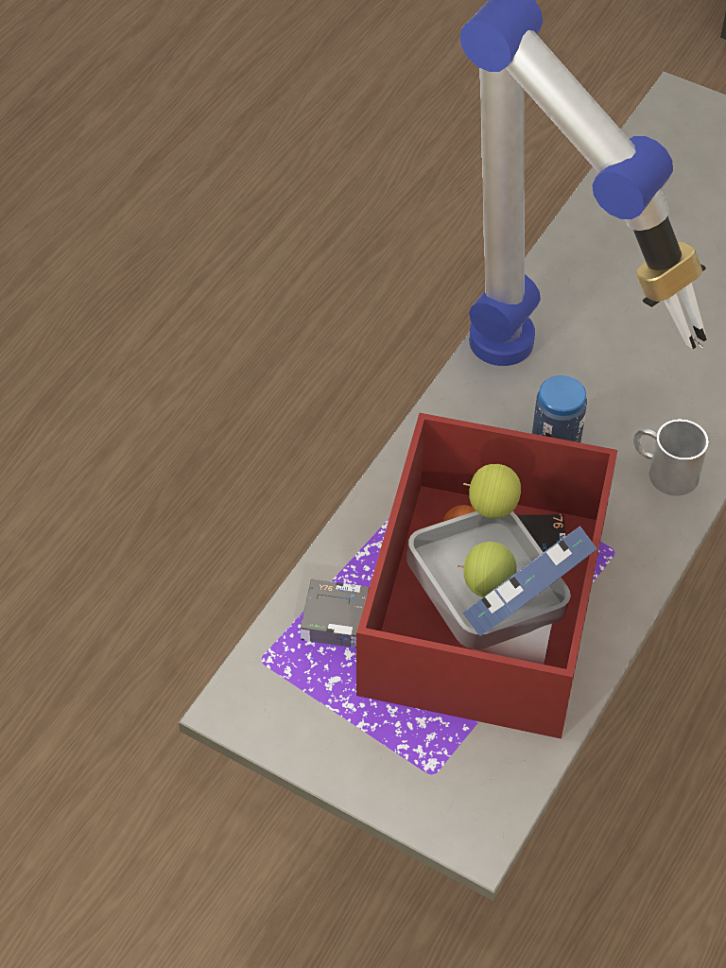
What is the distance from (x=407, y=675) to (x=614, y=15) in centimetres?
247.0

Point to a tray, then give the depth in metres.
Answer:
(450, 586), 2.670 metres

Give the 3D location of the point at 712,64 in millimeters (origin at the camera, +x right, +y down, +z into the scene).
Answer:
(837, -1005, 4426)

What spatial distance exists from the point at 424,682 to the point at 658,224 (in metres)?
0.732

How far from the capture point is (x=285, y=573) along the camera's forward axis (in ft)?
11.604

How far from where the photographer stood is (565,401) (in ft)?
9.309

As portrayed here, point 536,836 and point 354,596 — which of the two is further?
point 536,836

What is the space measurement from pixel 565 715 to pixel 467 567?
24.9 centimetres

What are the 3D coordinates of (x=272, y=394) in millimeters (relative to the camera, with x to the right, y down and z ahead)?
(-186, -184, 3803)

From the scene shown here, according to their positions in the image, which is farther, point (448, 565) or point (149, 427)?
point (149, 427)

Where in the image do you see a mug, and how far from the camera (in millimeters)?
[675,456], 2928 millimeters

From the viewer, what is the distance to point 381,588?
263.0 centimetres

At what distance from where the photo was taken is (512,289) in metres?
2.934

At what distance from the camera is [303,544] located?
3.577 meters

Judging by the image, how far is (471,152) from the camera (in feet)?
13.906

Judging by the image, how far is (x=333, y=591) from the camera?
8.966 feet

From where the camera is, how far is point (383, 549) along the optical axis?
2.614m

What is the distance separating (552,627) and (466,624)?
17.4cm

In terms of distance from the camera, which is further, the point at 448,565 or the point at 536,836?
the point at 536,836
